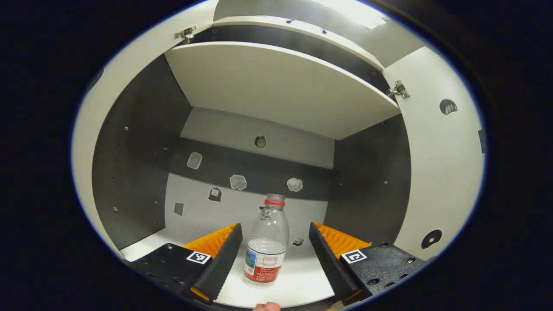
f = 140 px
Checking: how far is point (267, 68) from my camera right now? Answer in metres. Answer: 0.198
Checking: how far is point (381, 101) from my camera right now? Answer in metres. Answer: 0.196
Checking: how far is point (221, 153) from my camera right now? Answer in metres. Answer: 0.377
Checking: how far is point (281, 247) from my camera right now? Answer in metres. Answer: 0.170
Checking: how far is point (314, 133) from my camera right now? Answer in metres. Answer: 0.440
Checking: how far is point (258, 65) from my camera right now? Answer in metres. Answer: 0.192
